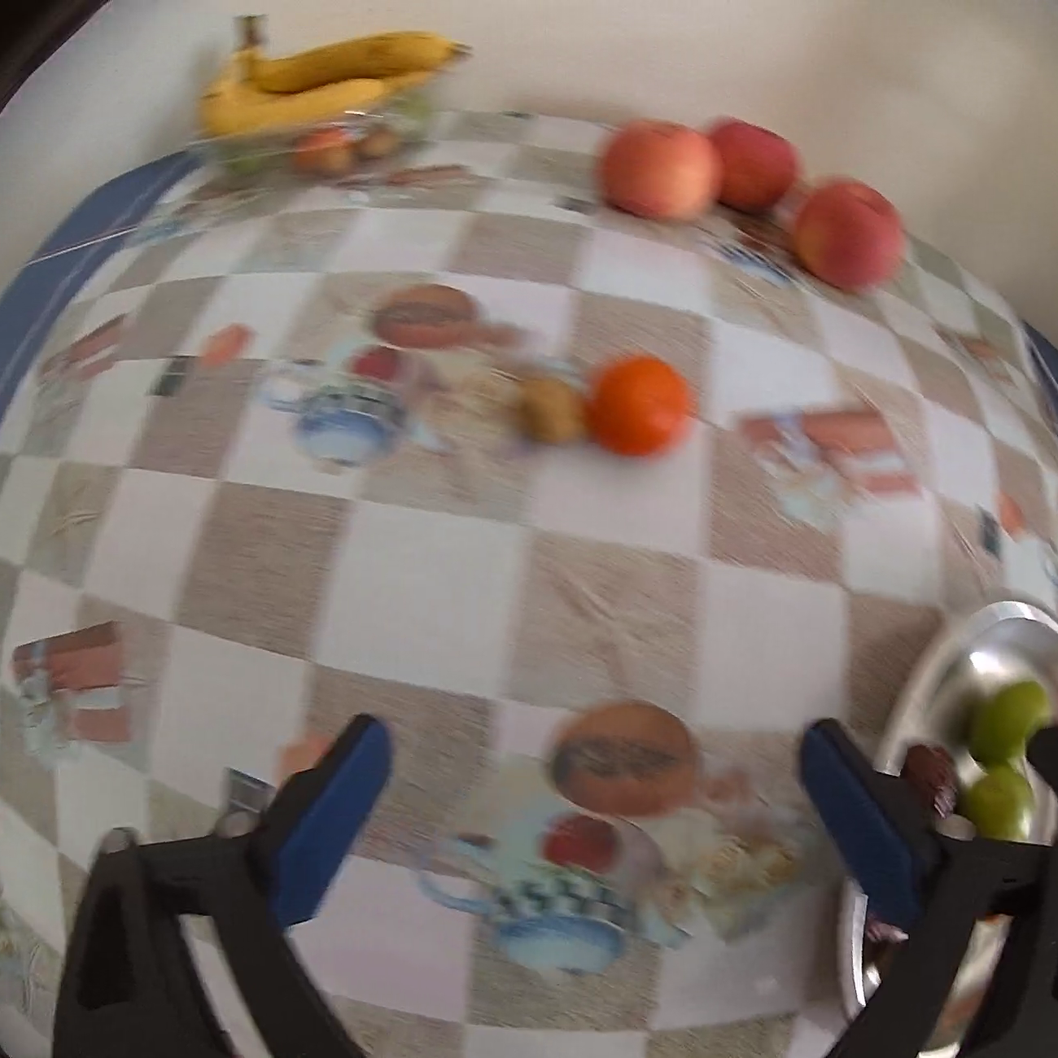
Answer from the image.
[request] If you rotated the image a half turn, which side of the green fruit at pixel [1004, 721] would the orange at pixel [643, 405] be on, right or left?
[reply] Right.
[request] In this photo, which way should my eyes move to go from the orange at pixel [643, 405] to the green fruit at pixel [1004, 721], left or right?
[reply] Right.
